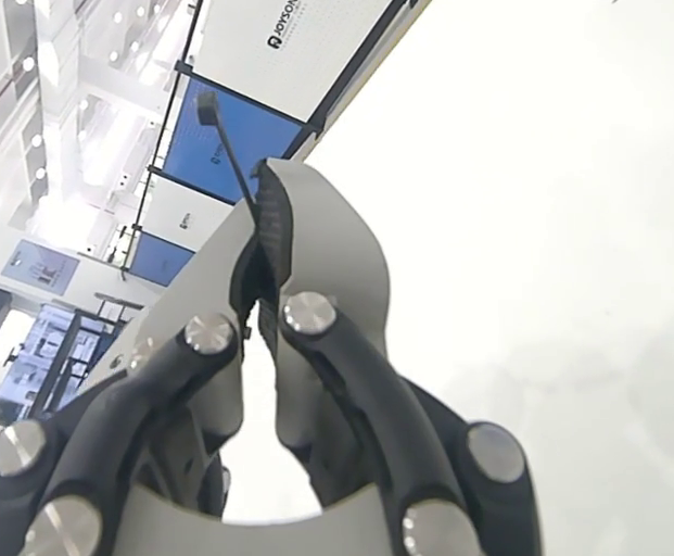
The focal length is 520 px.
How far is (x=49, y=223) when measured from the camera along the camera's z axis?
20.817ft

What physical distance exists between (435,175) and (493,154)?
0.055 metres

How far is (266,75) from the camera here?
2.815m

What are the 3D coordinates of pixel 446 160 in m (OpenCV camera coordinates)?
(0.072, -0.082, 0.332)

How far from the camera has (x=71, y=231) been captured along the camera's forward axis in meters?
6.391

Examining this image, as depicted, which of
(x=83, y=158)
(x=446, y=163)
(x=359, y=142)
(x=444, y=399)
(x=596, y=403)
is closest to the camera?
(x=596, y=403)

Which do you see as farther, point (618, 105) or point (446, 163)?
point (446, 163)

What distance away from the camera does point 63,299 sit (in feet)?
15.498

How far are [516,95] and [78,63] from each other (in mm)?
7596

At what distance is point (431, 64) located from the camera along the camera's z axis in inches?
15.88

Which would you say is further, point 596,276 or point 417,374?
point 417,374

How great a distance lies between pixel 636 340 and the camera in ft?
0.592

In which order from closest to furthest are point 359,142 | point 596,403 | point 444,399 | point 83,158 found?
1. point 596,403
2. point 444,399
3. point 359,142
4. point 83,158

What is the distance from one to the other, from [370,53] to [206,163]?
63.01 inches

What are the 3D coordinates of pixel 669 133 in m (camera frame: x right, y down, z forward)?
(0.121, -0.056, 0.194)

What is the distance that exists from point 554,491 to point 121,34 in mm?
7612

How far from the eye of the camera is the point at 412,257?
33.0 cm

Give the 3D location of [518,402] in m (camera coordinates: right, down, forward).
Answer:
(0.071, 0.046, 0.217)

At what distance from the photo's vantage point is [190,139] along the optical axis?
3.391 meters

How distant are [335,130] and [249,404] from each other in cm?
34.1

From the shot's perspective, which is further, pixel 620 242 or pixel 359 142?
pixel 359 142

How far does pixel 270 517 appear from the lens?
39.5 cm

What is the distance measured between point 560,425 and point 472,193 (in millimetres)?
141
